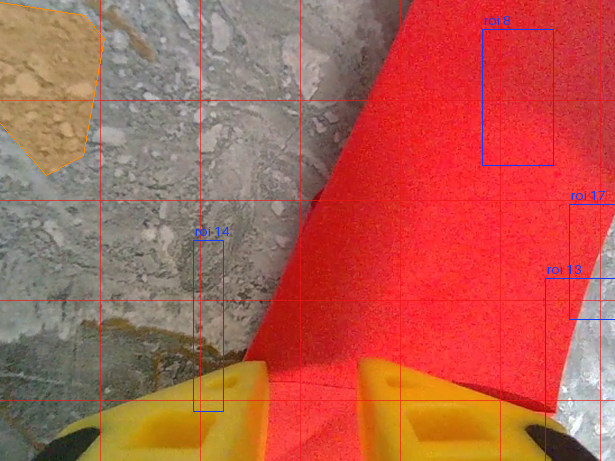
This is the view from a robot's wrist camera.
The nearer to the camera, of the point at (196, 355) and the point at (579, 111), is the point at (196, 355).
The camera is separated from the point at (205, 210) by 0.078 m.
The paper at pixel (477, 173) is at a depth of 0.101 m.
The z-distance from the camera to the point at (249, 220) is 0.082 m.
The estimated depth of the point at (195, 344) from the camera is 0.085 m.
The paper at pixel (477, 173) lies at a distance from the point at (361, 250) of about 0.033 m.
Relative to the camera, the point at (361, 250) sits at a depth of 0.093 m.
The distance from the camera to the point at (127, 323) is 0.078 m.
